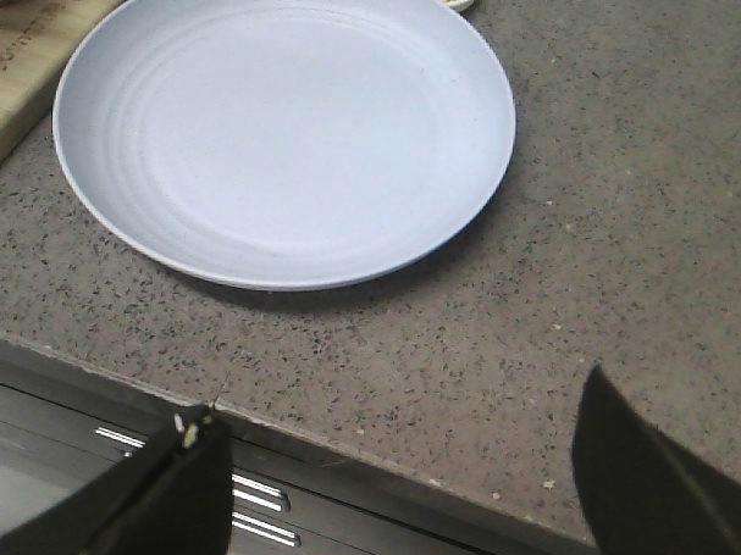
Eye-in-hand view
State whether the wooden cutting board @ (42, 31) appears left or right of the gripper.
left

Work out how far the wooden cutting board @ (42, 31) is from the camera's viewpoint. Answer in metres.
0.335 metres

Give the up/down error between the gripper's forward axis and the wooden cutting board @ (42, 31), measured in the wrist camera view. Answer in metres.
up: 0.082 metres

